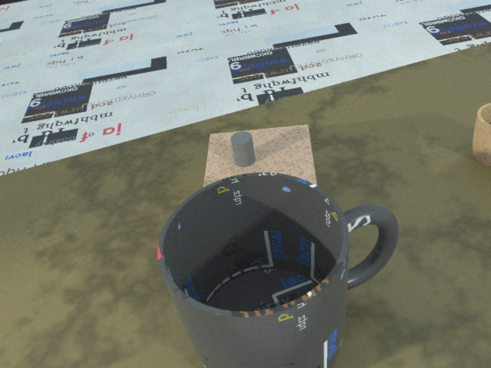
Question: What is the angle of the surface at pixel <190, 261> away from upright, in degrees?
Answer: 1

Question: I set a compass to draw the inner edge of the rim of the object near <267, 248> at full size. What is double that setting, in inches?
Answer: 3.1

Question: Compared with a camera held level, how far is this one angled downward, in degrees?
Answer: 41

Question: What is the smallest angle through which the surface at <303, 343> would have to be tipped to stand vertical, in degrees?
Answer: 1

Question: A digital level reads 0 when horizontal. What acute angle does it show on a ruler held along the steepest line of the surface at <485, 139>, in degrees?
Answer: 88

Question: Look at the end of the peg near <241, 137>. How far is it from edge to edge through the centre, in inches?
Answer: 0.5

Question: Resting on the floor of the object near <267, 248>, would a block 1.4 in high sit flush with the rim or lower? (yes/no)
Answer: yes

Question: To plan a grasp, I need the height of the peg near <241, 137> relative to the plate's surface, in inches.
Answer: 0.7

